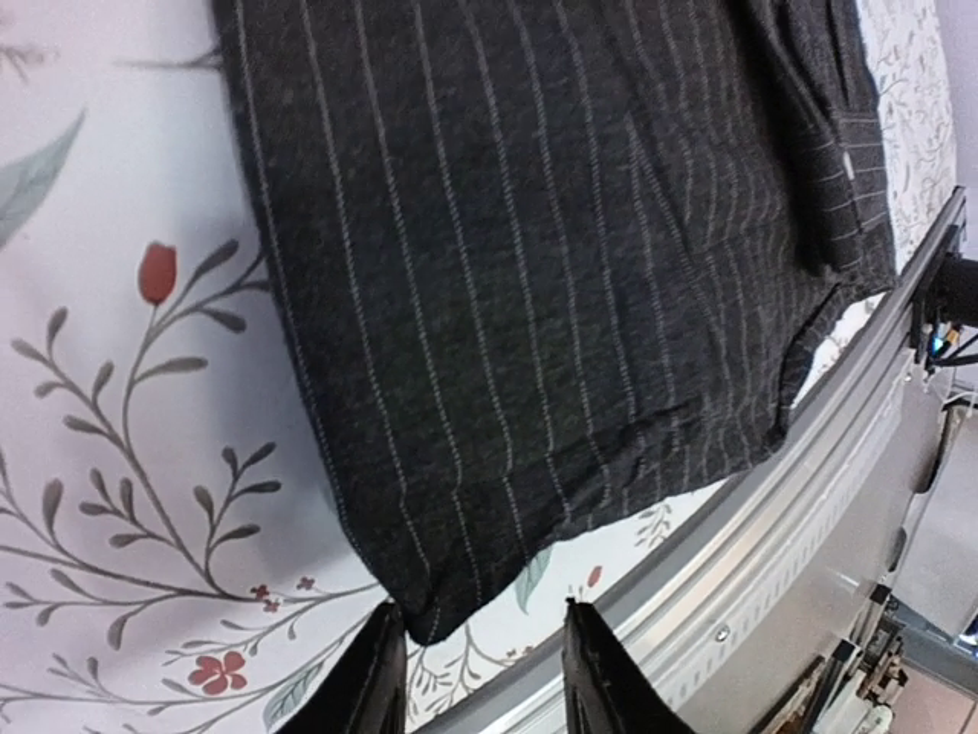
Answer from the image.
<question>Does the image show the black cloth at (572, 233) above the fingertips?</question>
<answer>yes</answer>
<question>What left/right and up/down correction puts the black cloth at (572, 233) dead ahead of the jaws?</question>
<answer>0.7in to the right, 2.6in up</answer>
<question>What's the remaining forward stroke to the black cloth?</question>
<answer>1.8in</answer>
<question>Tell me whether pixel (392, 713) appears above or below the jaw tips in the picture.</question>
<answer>below</answer>
